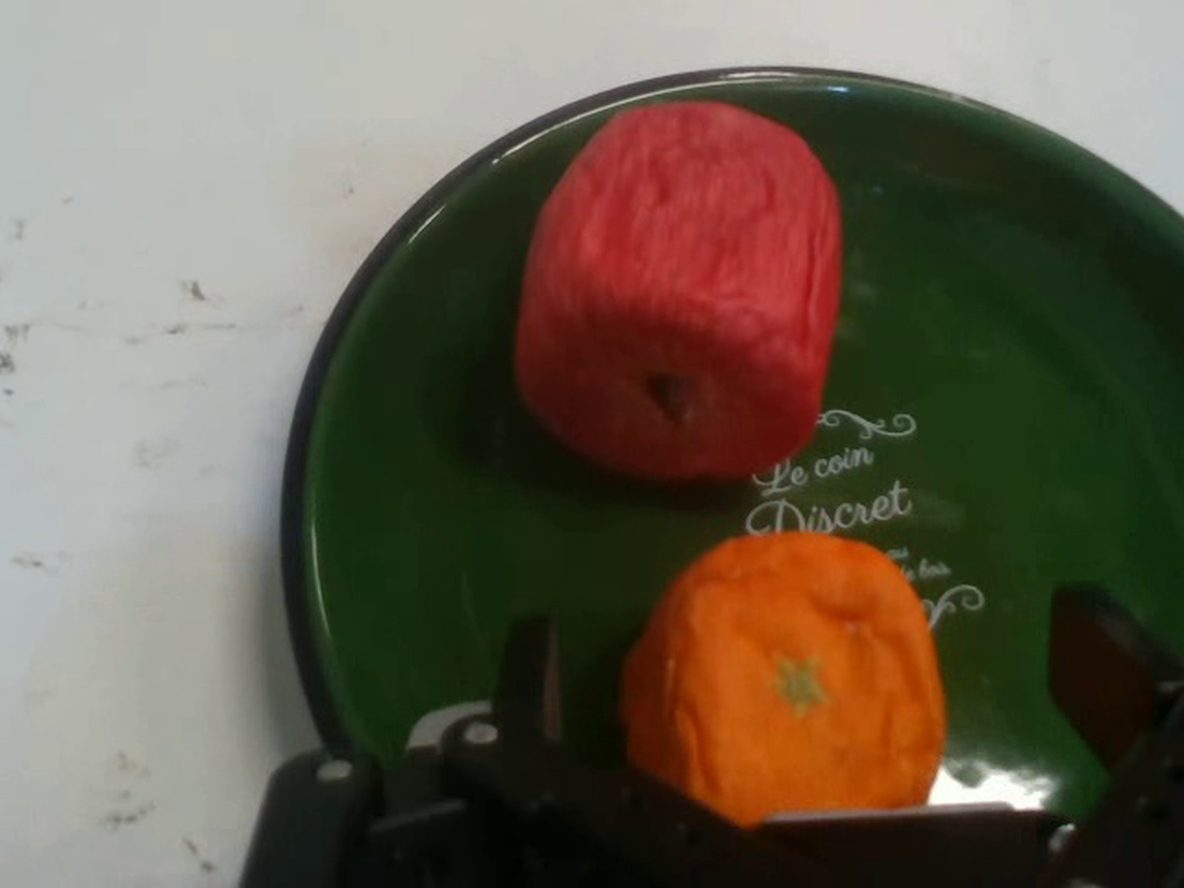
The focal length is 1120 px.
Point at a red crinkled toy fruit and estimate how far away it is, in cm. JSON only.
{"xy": [676, 285], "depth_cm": 20.6}
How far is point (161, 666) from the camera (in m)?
0.23
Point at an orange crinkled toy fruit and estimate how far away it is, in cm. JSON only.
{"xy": [787, 676], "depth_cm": 18.8}
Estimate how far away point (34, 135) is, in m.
0.29
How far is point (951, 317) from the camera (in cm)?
28.0
